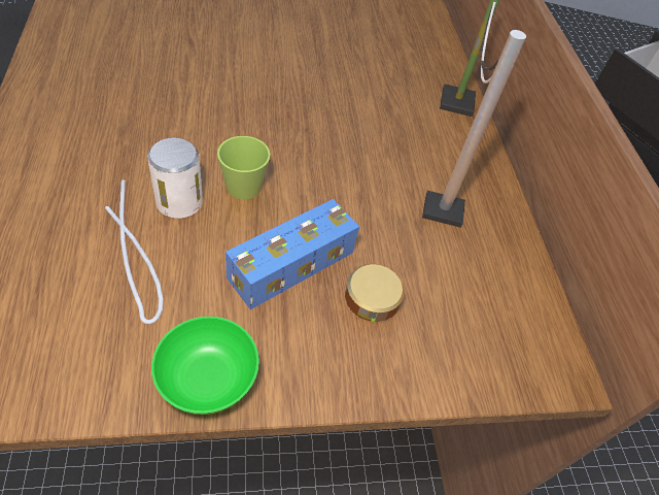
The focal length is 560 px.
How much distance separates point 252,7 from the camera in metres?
1.298

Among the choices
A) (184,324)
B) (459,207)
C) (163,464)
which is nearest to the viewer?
(184,324)

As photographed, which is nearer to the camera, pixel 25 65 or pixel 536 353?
pixel 536 353

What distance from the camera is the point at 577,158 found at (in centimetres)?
91.7

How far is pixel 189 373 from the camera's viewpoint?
2.418ft

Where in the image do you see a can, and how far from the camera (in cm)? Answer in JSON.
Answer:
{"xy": [176, 177], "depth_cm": 82.1}

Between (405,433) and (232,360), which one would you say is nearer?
(232,360)

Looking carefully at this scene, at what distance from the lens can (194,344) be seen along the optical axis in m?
0.755

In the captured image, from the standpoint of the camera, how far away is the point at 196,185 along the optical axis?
2.821 ft

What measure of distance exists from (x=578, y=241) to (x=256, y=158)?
1.791ft

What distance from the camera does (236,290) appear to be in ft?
2.703

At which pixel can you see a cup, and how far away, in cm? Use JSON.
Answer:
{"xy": [244, 160], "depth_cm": 94.9}

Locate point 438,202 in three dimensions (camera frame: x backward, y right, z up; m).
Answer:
(-0.968, 0.187, 0.077)

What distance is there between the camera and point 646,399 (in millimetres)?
763

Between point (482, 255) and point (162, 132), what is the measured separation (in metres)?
0.602

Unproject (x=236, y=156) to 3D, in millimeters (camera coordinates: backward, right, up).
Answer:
(-939, -156, 152)

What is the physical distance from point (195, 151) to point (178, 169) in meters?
0.044

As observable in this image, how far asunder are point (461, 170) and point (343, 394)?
393 mm

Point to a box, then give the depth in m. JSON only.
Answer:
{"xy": [290, 253], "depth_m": 0.797}

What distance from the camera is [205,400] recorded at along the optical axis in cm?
71.7
